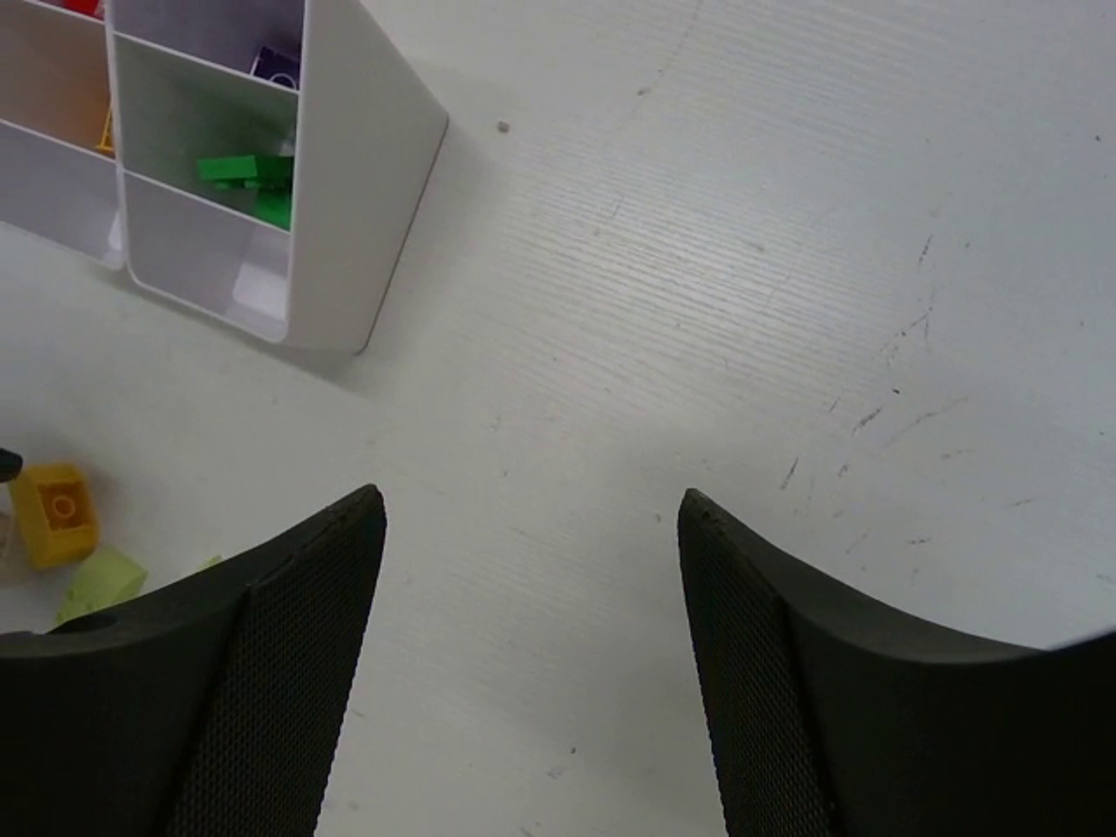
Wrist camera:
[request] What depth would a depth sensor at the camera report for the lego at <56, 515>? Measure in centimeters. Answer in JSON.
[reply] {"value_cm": 39.4}
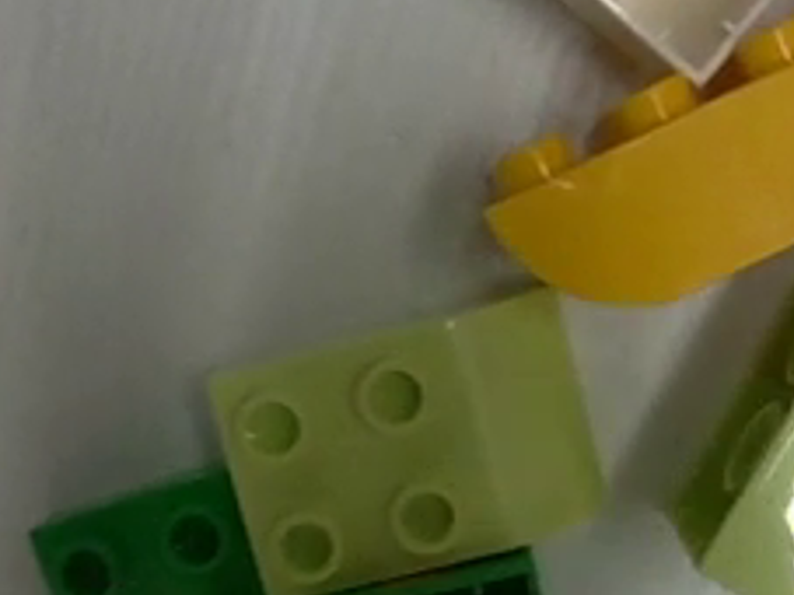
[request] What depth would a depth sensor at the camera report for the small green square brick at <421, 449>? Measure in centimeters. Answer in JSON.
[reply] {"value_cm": 17.6}
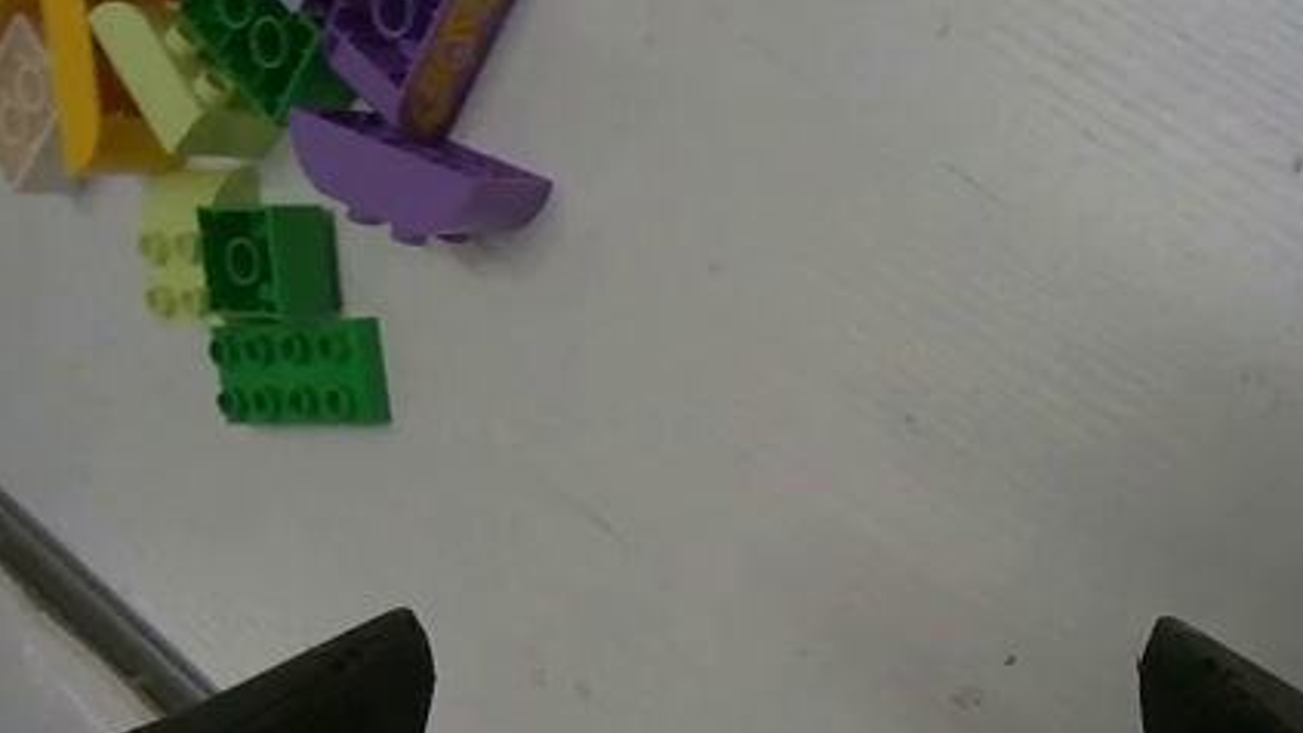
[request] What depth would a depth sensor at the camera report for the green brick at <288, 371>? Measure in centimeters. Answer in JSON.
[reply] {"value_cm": 36.6}
